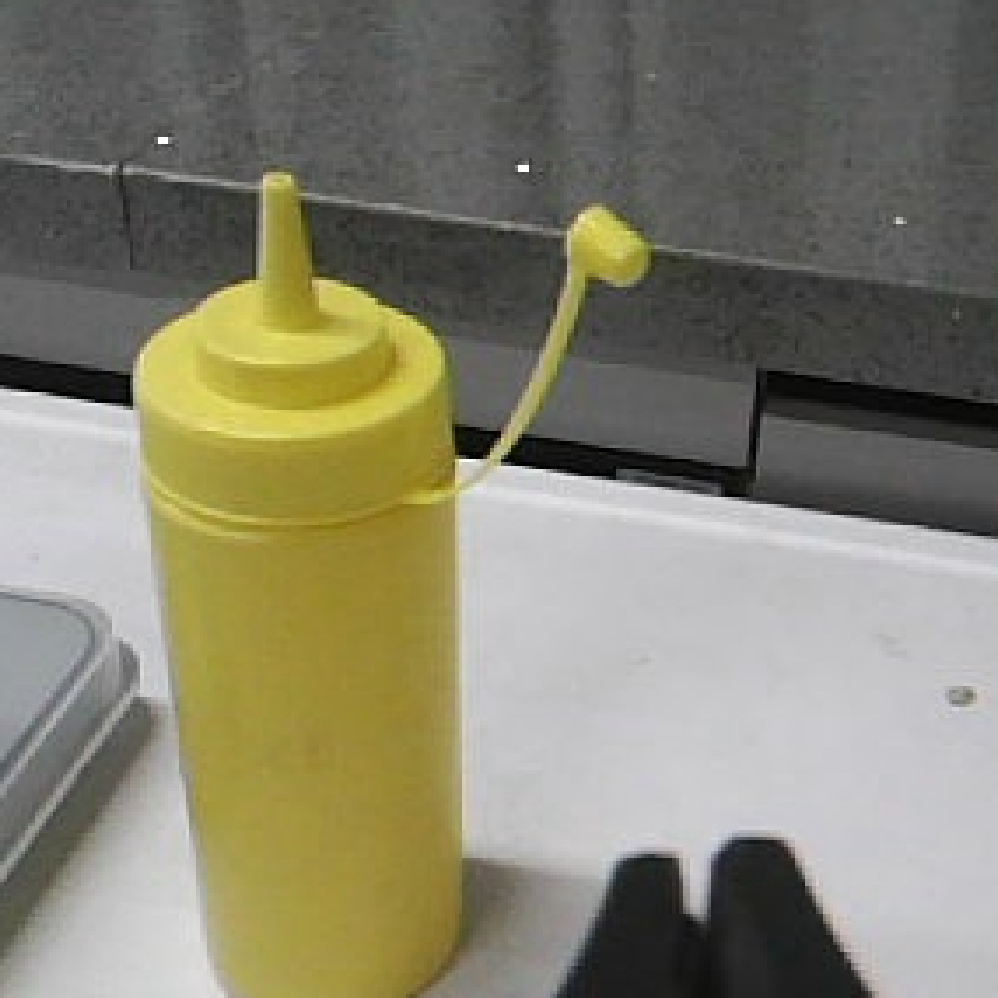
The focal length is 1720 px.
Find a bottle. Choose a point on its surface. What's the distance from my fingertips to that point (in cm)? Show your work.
Where the fingertips would meet: pixel (744, 983), depth ≈ 11.7 cm
Bottle: pixel (295, 418), depth ≈ 32.6 cm
Ahead = object depth - fingertip depth = 32.6 - 11.7 = 20.9 cm
Right of the fingertips ≈ -7.9 cm
Down from the fingertips ≈ -4.9 cm
Straight-line distance = sqrt(ahead^2 + right^2 + down^2) = sqrt(20.9^2 + (-7.9)^2 + (-4.9)^2) = 22.9 cm
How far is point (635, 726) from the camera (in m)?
0.509
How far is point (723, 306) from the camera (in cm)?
57.1
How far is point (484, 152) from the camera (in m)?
0.628
